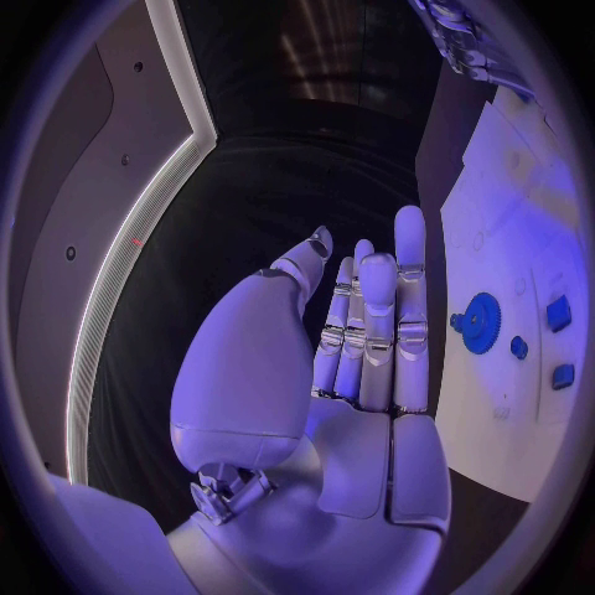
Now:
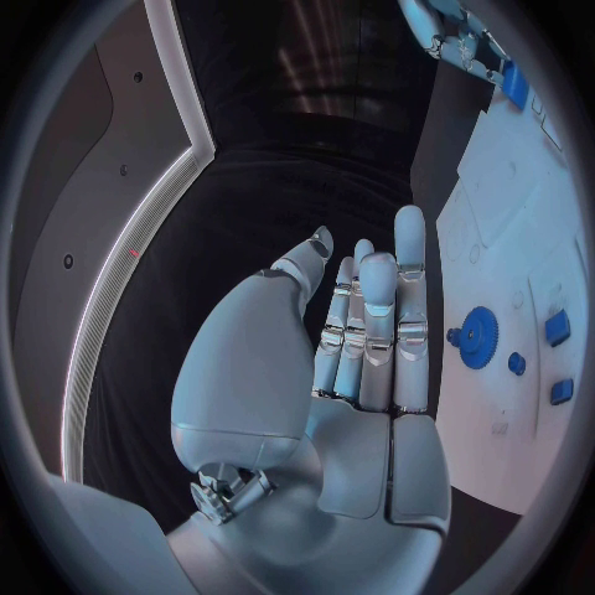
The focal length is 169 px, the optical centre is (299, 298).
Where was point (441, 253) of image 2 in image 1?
[445, 241]
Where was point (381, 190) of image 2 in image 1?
[385, 178]
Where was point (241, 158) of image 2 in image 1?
[243, 144]
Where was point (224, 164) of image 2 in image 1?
[227, 151]
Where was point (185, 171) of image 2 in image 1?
[187, 159]
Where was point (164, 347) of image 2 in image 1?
[167, 334]
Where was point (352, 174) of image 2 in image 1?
[356, 161]
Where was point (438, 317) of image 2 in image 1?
[441, 303]
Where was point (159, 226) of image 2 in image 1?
[161, 214]
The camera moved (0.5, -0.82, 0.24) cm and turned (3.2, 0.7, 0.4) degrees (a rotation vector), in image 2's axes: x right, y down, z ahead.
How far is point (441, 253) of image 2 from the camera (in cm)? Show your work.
In image 1: (445, 241)
Lens distortion: too large to triangulate
Depth by eye ≈ 27.4 cm
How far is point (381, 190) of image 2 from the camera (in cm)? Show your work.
In image 1: (385, 178)
Lens distortion: too large to triangulate
Depth by eye ≈ 79.9 cm
